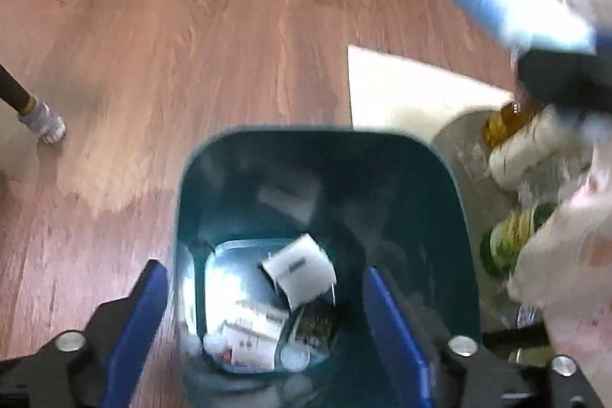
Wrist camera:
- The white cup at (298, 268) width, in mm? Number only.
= 81
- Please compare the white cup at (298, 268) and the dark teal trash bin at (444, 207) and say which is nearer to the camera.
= dark teal trash bin
